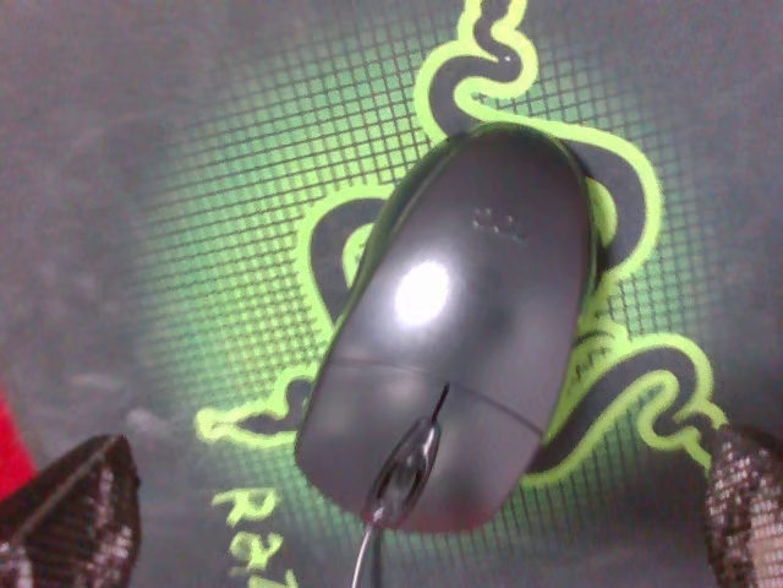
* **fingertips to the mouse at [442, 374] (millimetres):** 54
